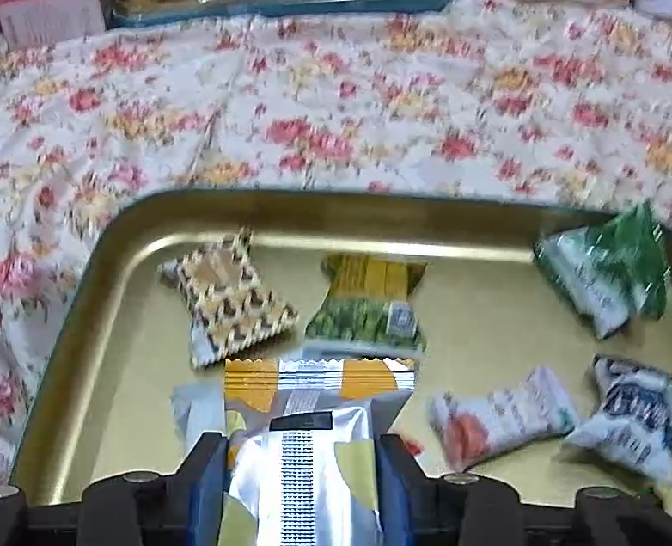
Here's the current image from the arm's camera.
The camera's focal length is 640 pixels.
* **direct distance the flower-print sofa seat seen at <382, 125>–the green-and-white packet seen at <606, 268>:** 18.4 cm
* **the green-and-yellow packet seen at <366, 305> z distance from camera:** 28.7 cm
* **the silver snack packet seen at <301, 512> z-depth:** 12.4 cm
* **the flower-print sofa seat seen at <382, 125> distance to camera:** 41.7 cm
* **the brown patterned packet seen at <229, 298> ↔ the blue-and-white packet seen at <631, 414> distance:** 18.6 cm
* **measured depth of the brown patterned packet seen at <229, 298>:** 29.5 cm
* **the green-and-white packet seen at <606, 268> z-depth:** 29.5 cm
